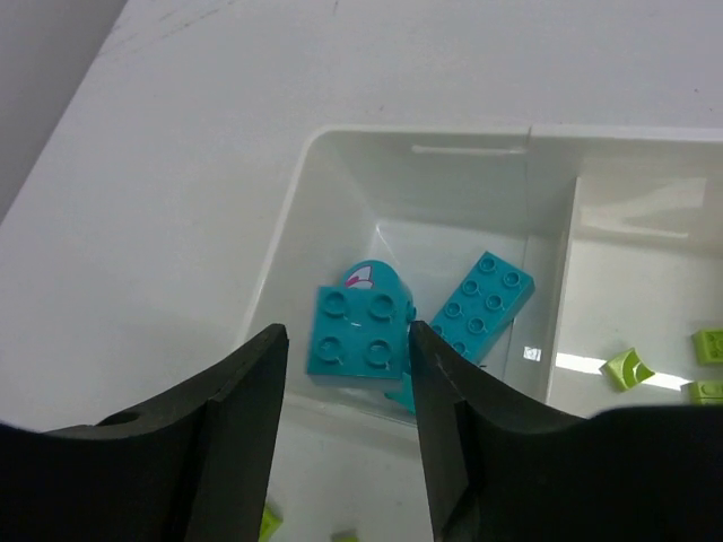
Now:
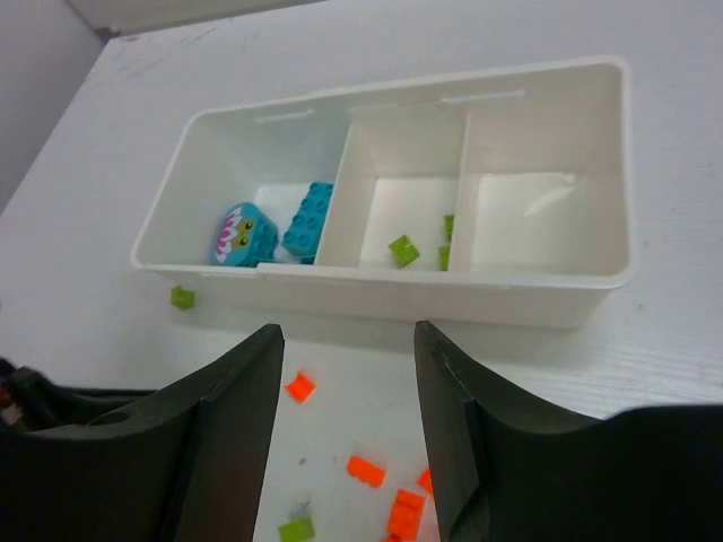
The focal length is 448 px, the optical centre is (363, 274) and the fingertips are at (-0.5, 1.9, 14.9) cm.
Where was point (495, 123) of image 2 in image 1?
out of view
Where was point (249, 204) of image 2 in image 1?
[381, 265]
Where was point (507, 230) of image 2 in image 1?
out of view
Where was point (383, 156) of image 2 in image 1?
[600, 216]
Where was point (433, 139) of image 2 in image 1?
[709, 211]
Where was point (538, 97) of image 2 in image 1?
out of view
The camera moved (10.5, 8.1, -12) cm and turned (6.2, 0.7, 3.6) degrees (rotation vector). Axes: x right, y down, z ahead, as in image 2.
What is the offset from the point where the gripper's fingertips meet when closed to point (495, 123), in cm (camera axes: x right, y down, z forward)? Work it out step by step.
In image 1: out of view, so can't triangulate
Depth by eye ≈ 30.0 cm
Right of the camera = (x - centre x) * depth / focal length = (495 - 363) * 30.0 / 448 = 8.8 cm
Down from the camera = (y - centre y) * depth / focal length = (123 - 274) * 30.0 / 448 = -10.1 cm
Offset = (right, down, depth) - fingertips = (8.8, -10.1, 30.0) - (-0.5, 1.9, 14.9) = (9.3, -12.0, 15.1) cm
Between the fingers? no
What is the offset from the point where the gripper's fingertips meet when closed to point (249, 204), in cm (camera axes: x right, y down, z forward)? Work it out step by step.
In image 1: (381, 265)
Lens distortion: small
Without the rotation = (381, 265) rotated by (-6.2, -0.7, -3.6) degrees = (376, 313)
Parallax in x = 376 - 249 = 127 px
Pixels from centre = 376 - 363 = 13 px
Depth = (focal length * move right - pixels from centre * move ahead) / parallax = (448 * 10.5 - 13 * (-12)) / 127 = (4704 - (-156)) / 127 = 4860 / 127 = 38.3 cm
Right of the camera = (x - centre x) * depth / focal length = (249 - 363) * 38.3 / 448 = -9.7 cm
Down from the camera = (y - centre y) * depth / focal length = (204 - 274) * 38.3 / 448 = -6.0 cm
Offset = (right, down, depth) - fingertips = (-9.7, -6.0, 38.3) - (-0.5, 1.9, 14.9) = (-9.2, -7.9, 23.4) cm
Between the fingers? no
